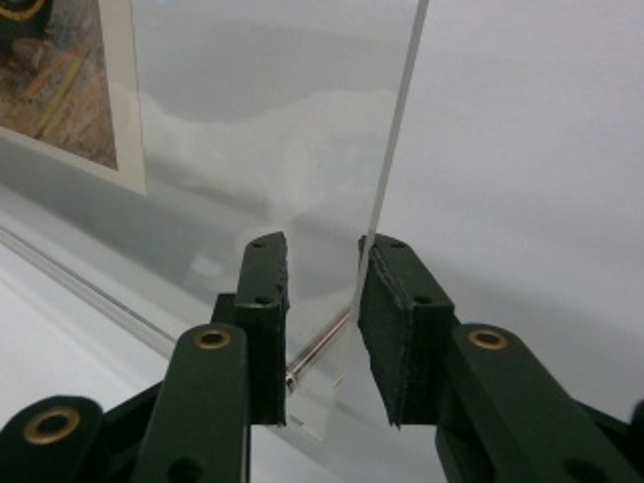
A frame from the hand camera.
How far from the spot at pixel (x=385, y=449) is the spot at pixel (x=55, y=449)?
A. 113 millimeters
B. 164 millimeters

A. 113 millimeters

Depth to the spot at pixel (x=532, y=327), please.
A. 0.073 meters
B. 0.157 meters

B. 0.157 meters

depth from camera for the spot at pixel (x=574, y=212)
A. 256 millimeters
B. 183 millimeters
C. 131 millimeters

B. 183 millimeters

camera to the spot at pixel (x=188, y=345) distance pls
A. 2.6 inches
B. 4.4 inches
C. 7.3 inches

A. 2.6 inches

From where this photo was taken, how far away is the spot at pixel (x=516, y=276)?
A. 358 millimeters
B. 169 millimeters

B. 169 millimeters

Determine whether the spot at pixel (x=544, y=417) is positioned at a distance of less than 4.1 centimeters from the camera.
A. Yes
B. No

B. No

